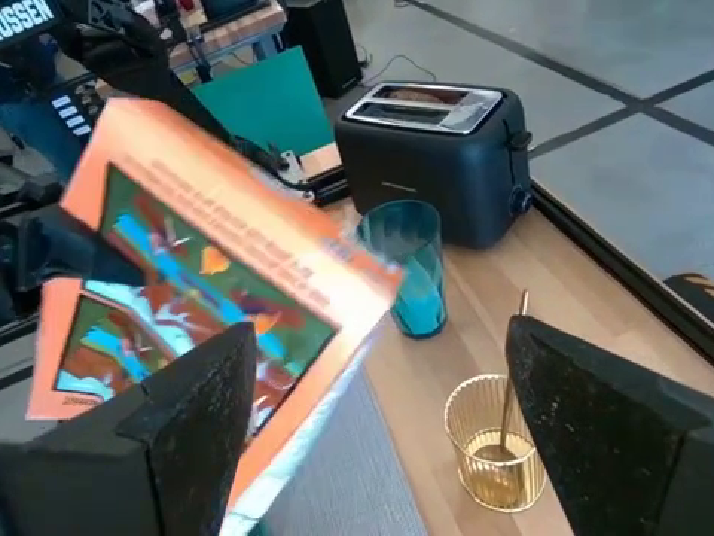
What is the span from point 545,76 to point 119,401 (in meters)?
2.95

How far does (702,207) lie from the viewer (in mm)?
1698

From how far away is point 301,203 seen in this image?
30.6 cm

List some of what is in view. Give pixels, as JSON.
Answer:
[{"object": "gold wire cup", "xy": [496, 432]}]

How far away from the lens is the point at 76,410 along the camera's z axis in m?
0.38

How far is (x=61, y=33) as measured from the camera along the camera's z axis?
429 millimetres

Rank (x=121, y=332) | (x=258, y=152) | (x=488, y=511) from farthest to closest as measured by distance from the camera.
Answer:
(x=258, y=152) > (x=488, y=511) > (x=121, y=332)

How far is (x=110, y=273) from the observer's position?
31.0 cm

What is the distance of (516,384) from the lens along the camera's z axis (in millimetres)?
103

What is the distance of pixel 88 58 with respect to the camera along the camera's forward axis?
0.50 meters

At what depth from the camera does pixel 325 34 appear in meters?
2.88

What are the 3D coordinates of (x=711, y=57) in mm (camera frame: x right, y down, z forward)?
(1638, -975, 2334)

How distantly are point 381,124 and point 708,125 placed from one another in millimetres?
1954

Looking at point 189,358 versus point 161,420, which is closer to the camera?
point 161,420

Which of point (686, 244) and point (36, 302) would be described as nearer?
point (36, 302)

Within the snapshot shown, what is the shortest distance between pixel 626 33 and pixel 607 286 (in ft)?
9.11

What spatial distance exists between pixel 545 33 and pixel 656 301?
2967 mm

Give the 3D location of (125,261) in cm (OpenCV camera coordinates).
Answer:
(-15.1, -0.4, 30.8)
